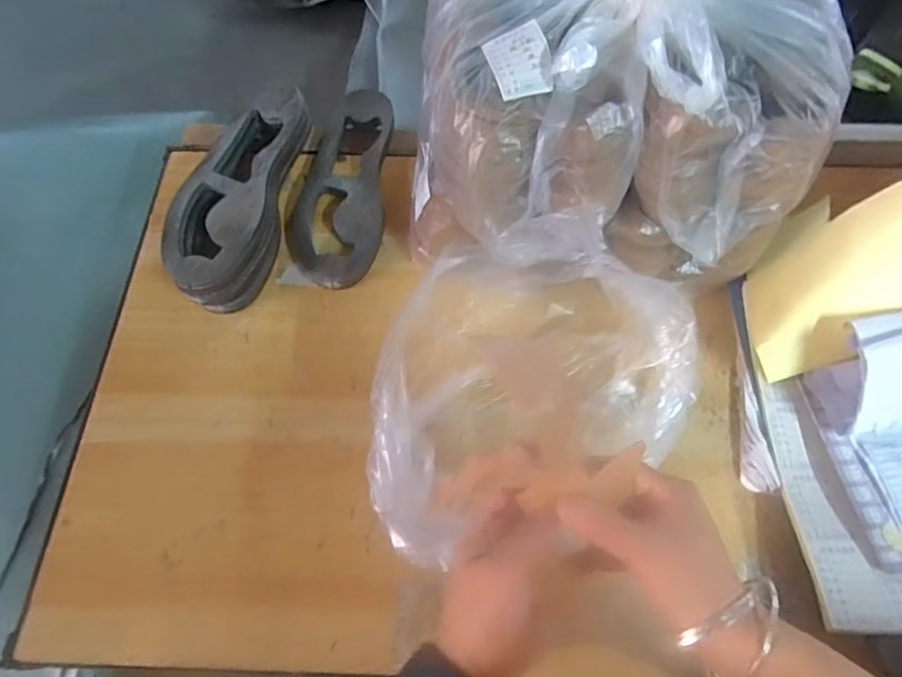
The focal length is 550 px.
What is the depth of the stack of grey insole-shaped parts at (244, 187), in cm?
65.9
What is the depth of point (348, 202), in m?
0.69
